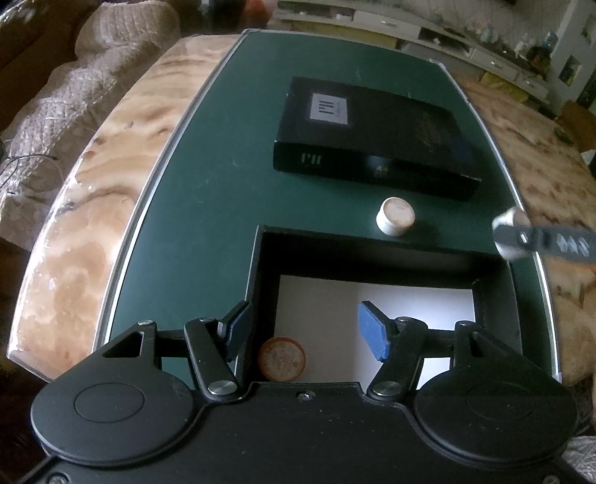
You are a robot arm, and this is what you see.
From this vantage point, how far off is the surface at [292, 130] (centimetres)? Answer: About 30.5cm.
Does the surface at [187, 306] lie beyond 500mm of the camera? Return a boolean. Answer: False
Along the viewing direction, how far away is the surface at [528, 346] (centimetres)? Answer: About 25.0cm.
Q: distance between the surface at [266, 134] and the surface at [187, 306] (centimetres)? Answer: About 25.1cm.
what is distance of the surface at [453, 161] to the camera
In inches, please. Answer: About 12.4in.
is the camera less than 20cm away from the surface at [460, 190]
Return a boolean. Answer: False
